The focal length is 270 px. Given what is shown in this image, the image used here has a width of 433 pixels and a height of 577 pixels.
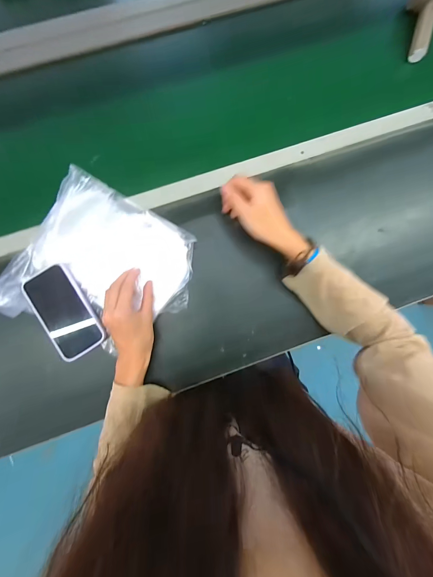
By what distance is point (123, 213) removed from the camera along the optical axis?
0.46m

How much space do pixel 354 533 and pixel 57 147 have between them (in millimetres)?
905

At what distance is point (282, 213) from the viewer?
401mm

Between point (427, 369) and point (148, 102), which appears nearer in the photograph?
point (427, 369)

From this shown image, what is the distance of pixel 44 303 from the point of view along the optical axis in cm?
44.3

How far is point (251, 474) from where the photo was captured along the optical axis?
0.28 metres

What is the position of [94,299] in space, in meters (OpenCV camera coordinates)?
(-0.203, 0.014, 0.456)

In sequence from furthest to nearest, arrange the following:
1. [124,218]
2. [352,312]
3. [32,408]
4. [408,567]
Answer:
[32,408] > [124,218] > [352,312] > [408,567]

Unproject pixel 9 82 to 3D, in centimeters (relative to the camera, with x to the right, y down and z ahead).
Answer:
(-48.8, -48.9, 58.6)

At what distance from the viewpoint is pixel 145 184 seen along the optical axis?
966mm

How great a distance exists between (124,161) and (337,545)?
1001 millimetres

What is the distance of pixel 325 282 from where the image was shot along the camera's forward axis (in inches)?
16.17

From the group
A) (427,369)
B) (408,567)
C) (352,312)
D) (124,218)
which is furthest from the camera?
(124,218)

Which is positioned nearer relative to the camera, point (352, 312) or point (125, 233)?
point (352, 312)

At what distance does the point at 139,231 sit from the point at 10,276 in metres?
0.22

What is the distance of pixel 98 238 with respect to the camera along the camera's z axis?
46.0 centimetres

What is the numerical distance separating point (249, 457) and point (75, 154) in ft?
2.84

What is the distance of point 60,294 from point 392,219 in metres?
0.59

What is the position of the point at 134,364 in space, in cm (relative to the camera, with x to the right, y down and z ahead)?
(-12.0, 10.7, 41.3)

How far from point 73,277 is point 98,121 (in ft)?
2.00

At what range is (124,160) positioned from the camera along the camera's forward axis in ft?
2.92

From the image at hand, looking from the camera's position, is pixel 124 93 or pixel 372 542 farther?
pixel 124 93

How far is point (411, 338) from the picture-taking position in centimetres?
39.6
